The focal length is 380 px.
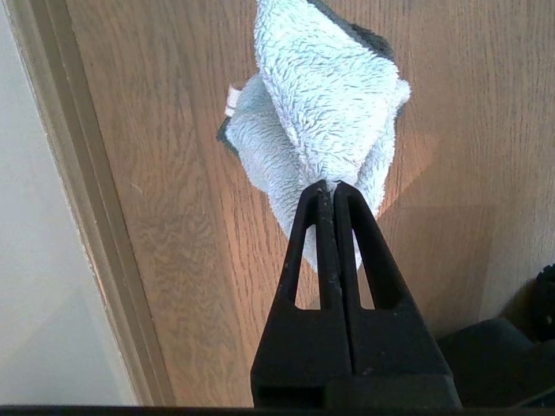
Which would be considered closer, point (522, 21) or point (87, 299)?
point (522, 21)

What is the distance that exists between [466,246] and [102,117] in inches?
19.10

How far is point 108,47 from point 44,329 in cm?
30.2

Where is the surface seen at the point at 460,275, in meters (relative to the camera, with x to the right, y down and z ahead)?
(0.256, 0.095, 0.509)

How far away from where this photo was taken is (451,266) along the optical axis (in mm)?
504

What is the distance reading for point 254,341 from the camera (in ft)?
1.928

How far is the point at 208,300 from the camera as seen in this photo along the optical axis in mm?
562

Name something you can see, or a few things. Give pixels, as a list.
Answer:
- cloth (327, 109)

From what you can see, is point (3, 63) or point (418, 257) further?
point (418, 257)

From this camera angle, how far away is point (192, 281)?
0.550 m

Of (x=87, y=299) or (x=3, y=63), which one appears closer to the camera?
(x=3, y=63)

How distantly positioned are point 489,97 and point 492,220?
159 mm

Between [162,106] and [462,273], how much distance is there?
0.447 m

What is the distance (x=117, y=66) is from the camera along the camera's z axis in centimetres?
42.2

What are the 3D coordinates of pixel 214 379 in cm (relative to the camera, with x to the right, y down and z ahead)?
(-10.4, 28.7, 62.8)

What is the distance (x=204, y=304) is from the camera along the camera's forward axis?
0.566 m

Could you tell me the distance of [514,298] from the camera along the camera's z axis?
519 mm

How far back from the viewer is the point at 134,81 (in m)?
0.430
